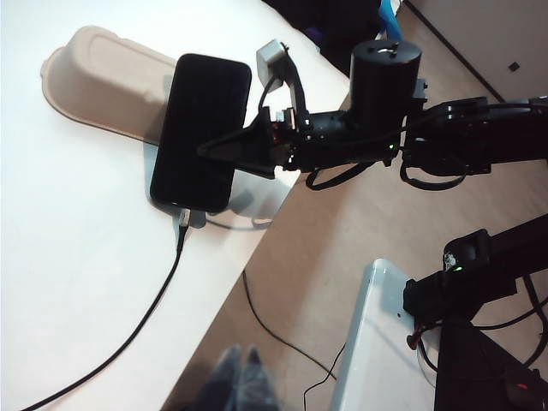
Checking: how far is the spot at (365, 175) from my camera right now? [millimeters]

Somewhere near 2160 mm.

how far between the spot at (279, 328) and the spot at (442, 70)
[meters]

Roughly 2.74 m in a straight line.

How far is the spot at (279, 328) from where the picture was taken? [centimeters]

Approximately 133 cm.

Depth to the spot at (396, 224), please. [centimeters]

It's roughly 208 cm from the lens.

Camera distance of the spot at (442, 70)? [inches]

Roughly 126 in.

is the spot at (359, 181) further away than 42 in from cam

Yes.

